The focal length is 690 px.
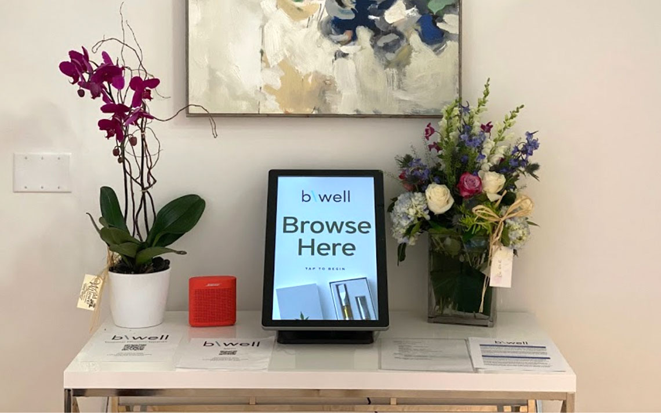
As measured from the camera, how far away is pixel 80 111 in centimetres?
179

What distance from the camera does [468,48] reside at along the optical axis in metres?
1.78

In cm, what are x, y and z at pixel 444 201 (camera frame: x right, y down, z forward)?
(27, -1, 160)

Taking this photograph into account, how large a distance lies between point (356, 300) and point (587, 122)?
77cm

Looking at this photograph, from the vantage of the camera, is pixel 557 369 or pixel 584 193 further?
pixel 584 193

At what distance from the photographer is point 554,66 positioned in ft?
5.82

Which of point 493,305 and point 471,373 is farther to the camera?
point 493,305

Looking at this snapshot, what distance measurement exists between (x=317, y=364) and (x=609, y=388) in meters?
0.87

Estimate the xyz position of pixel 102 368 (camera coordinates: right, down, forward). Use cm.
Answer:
(-47, 33, 141)

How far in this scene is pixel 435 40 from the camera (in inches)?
68.7

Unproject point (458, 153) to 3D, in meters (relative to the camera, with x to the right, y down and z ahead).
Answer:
(0.30, -0.13, 1.63)

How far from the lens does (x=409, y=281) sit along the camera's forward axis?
1828 millimetres

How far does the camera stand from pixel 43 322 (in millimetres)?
1819

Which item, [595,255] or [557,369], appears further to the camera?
[595,255]

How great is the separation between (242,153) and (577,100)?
88 cm

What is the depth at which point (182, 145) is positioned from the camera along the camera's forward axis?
5.90ft

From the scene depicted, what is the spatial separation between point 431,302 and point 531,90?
61 cm

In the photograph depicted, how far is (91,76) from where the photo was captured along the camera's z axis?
1.54m

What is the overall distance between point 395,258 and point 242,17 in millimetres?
739

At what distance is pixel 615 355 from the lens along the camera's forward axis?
1818 millimetres

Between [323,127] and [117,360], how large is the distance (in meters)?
0.77
